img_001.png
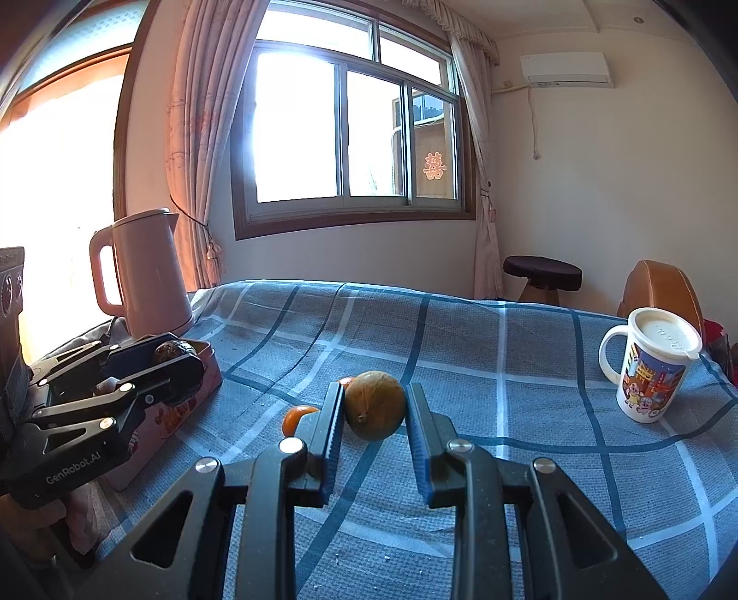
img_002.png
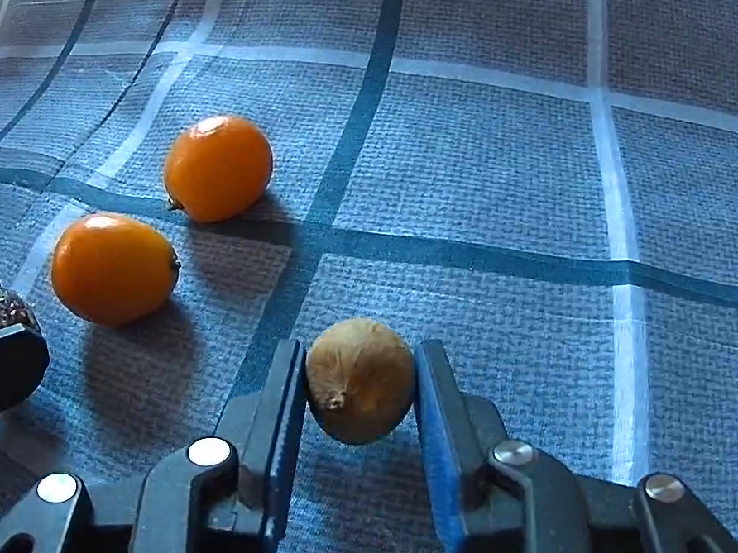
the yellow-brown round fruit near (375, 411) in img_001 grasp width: 1 inch
